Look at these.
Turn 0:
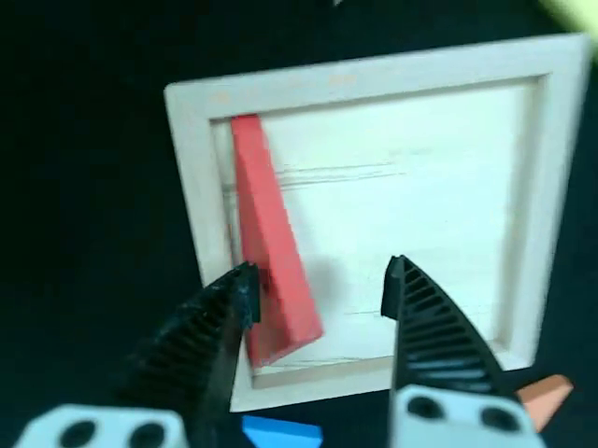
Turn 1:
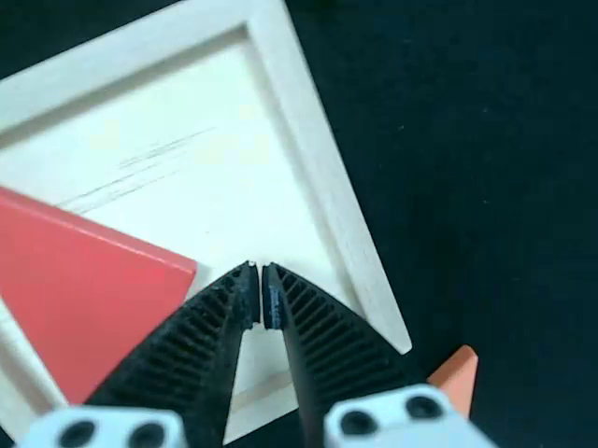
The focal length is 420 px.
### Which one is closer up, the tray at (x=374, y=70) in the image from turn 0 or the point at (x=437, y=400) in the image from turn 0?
The point at (x=437, y=400) in the image from turn 0.

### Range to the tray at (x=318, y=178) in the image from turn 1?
About 0.126 m.

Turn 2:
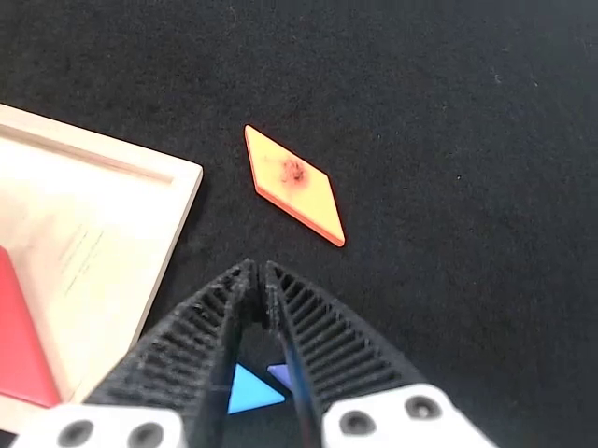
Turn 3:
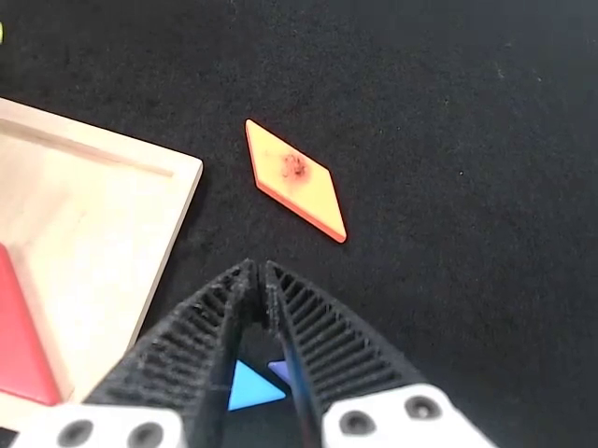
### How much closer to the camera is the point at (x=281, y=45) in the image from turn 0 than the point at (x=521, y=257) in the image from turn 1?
0.034 m.

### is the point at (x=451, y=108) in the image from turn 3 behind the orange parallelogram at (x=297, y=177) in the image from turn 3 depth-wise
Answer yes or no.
Yes.

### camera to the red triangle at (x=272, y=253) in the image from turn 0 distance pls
About 0.118 m.

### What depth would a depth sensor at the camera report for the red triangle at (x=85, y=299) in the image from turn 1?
About 0.124 m.

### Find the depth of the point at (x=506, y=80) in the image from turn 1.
About 0.135 m.

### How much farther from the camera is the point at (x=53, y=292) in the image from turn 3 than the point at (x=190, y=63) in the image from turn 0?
0.047 m.

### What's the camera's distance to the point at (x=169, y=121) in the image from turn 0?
About 0.127 m.

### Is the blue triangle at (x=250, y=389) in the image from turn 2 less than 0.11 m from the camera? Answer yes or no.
No.

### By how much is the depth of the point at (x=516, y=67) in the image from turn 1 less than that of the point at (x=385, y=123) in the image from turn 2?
0.103 m.

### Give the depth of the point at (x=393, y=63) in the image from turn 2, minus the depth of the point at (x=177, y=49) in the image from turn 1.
0.149 m.

